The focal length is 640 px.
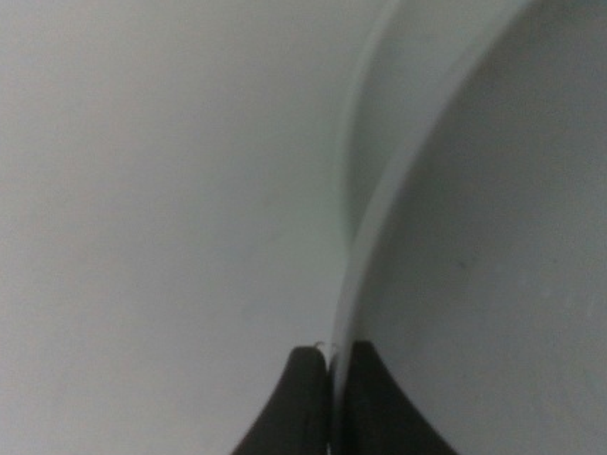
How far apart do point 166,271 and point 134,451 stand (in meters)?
0.064

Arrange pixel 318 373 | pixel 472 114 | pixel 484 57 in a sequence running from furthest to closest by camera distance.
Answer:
1. pixel 484 57
2. pixel 472 114
3. pixel 318 373

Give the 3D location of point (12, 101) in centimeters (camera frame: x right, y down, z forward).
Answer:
(-9.0, -3.9, 20.3)

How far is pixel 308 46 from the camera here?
0.719 ft

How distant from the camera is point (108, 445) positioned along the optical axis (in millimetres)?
221

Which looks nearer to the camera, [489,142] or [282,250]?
[489,142]

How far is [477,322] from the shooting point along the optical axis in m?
0.139

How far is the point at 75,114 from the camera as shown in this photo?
0.679 ft

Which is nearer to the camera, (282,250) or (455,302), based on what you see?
(455,302)

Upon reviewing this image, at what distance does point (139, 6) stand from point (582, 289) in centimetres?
15.6

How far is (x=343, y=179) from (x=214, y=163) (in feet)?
0.149

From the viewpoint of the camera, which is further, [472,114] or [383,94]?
[383,94]

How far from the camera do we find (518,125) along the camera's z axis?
0.132m

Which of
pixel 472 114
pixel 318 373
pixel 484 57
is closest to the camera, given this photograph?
pixel 318 373

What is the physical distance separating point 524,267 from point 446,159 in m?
0.030

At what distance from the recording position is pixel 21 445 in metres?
0.215

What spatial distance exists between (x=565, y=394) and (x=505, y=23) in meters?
0.129

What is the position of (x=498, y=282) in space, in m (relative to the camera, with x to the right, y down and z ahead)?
(0.042, 0.012, 0.138)

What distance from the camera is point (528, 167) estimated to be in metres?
0.134

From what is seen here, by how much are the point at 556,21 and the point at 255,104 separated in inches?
4.38

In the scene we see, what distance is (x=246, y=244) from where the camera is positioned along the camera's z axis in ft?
0.731

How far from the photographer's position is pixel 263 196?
222 mm

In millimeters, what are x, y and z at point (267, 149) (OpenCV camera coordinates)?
(-12, -27, 220)
